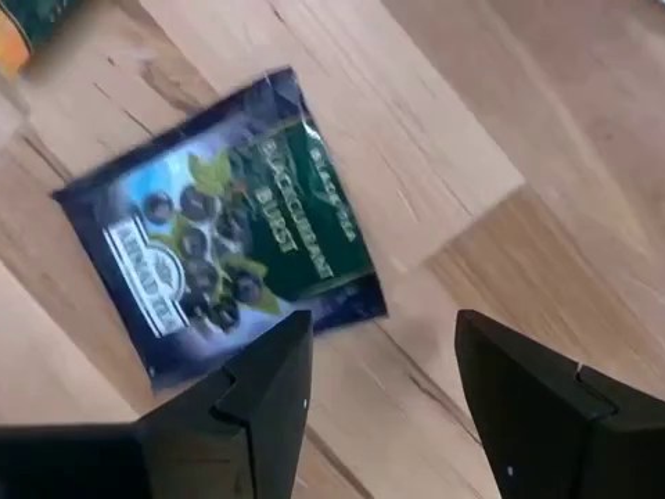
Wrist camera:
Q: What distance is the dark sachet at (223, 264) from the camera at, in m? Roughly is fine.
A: 0.13 meters or so.
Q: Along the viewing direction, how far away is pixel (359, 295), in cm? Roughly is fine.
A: Its depth is about 12 centimeters.
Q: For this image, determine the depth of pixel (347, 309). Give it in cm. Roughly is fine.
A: 12 centimeters from the camera.
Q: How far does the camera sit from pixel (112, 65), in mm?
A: Its depth is about 123 millimeters.
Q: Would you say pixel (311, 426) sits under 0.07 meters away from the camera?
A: No
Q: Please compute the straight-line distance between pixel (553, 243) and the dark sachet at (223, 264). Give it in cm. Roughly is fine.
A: 9 centimeters
